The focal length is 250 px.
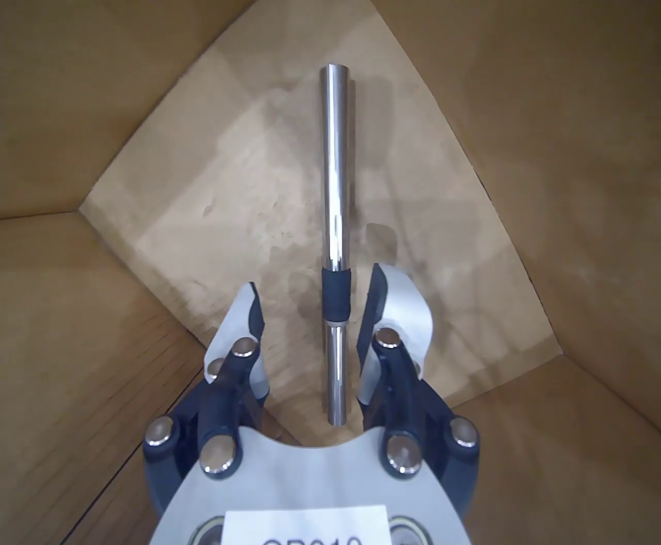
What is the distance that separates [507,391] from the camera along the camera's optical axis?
18.1cm

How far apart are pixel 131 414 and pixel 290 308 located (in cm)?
10.9

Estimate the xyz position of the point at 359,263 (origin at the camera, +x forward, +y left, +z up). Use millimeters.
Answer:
(170, -25, 2)

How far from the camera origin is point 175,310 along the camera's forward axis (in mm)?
192

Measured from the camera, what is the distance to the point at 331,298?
0.523 ft

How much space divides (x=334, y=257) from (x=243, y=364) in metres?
0.09

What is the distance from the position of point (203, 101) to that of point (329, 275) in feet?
0.43

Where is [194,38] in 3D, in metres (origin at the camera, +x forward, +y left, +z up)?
(0.124, 0.067, 0.121)

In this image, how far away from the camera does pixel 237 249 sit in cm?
17.4

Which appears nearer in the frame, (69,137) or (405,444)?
(405,444)

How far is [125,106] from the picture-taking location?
0.13 metres

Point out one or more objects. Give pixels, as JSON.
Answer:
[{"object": "black band", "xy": [336, 296]}]

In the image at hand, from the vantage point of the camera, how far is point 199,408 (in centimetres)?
7.3

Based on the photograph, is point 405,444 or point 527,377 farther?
point 527,377

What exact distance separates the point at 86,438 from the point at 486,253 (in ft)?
0.80

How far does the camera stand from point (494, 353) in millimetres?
181

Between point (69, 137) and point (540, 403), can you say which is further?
point (540, 403)

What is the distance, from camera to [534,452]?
0.14 meters
